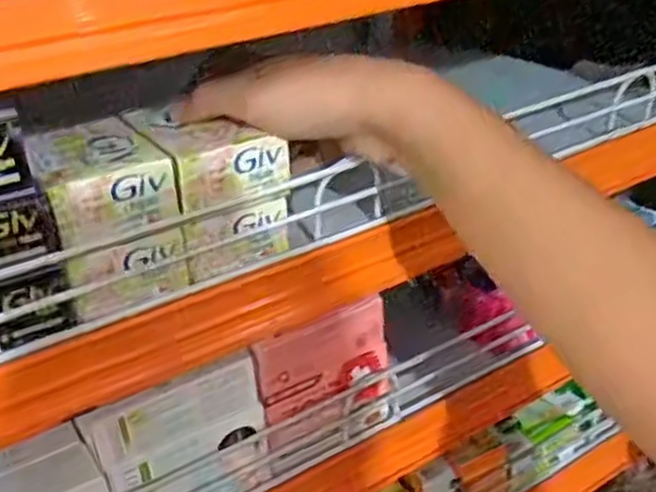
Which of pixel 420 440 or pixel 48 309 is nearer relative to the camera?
pixel 48 309

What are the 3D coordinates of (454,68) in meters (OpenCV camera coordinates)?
(0.129, -0.182, 0.773)

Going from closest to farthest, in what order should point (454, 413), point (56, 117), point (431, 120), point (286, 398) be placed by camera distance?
point (431, 120), point (56, 117), point (286, 398), point (454, 413)

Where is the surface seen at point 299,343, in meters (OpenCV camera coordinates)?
(-0.016, 0.057, 0.440)

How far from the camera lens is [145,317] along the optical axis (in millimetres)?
368

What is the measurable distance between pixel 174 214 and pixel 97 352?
0.076 meters

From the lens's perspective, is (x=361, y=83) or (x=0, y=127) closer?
(x=0, y=127)

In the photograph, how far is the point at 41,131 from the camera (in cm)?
38.4

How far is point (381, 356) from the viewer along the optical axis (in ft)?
1.575

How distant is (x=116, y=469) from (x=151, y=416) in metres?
0.034

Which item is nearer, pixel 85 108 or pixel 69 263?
pixel 69 263

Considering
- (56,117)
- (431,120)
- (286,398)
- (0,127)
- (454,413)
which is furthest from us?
(454,413)

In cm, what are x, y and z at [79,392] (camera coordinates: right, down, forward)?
(-11.9, 7.0, 36.2)

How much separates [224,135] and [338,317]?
0.458 ft

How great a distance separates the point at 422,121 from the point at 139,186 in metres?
0.129

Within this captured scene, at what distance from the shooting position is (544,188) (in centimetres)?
32.1

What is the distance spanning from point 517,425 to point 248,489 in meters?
0.291

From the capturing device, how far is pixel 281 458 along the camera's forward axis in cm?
45.8

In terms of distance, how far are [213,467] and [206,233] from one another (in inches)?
5.72

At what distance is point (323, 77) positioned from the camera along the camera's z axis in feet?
1.088

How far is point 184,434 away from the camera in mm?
409

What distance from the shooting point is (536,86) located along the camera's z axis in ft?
2.395

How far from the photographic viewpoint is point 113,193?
335 millimetres
